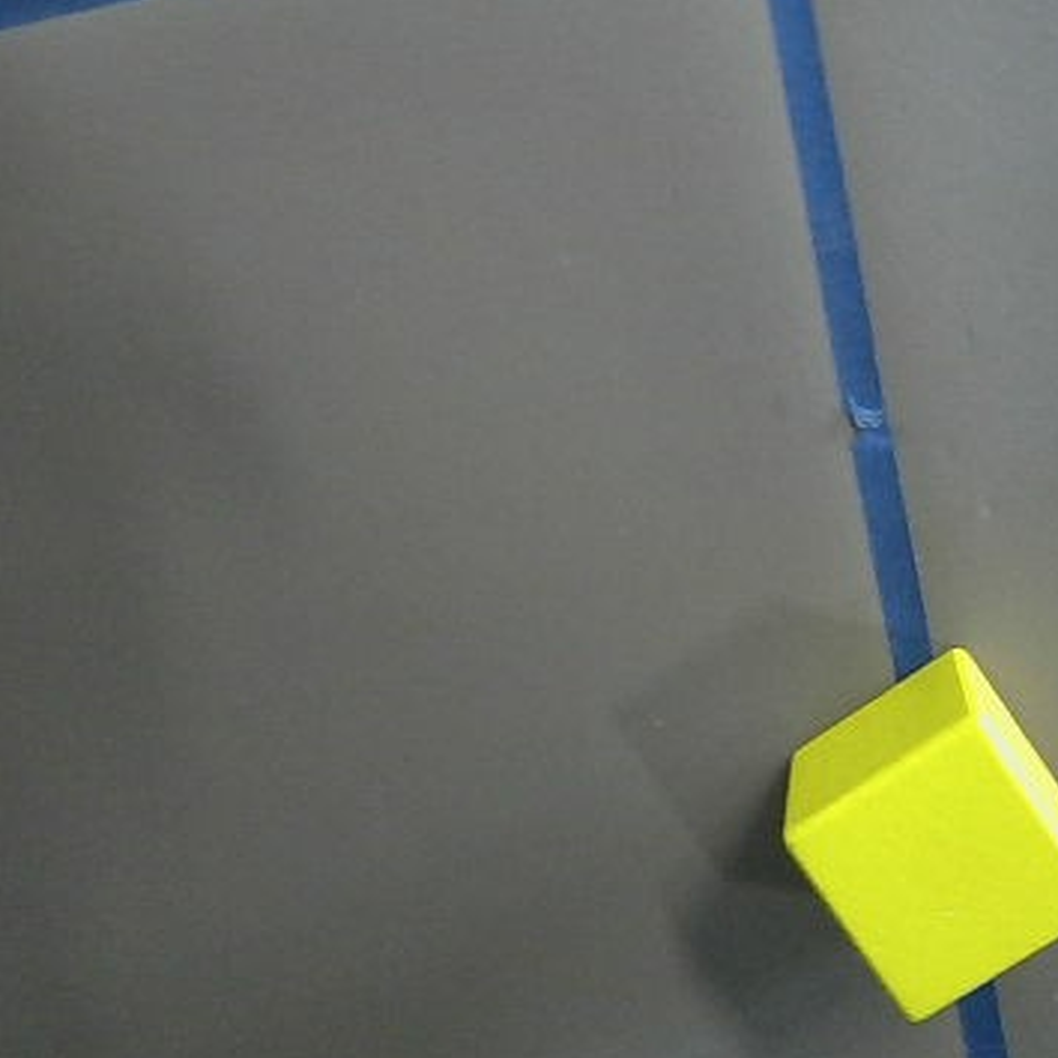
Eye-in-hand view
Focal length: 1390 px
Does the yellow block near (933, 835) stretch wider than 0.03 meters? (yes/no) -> Yes.
